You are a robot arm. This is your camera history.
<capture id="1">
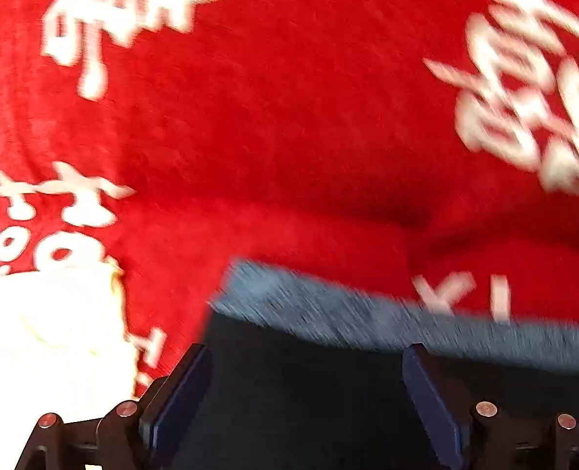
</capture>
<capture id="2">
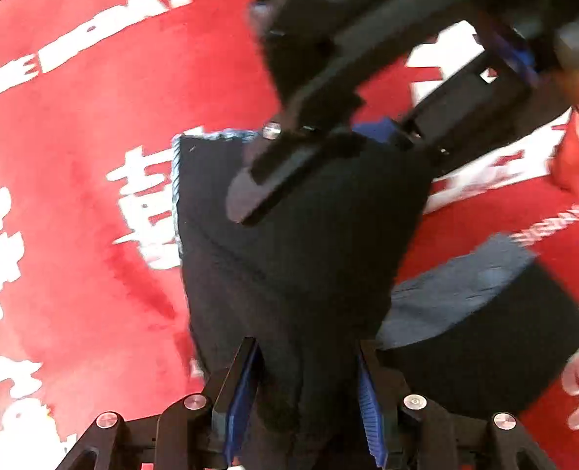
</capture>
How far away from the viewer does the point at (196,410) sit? 0.068 m
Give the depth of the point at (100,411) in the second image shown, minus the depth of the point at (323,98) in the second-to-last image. 0.107 m
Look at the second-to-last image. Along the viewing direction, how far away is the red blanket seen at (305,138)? 0.195 m
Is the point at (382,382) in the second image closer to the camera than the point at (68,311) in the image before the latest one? yep
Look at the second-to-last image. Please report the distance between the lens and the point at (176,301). 0.229 m
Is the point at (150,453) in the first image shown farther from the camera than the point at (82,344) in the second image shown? nope
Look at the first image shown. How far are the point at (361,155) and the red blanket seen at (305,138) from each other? 0.040 m
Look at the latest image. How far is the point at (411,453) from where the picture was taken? 0.054 m
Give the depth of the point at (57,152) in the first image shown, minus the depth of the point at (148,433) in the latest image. 0.165 m
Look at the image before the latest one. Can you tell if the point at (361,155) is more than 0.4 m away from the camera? nope
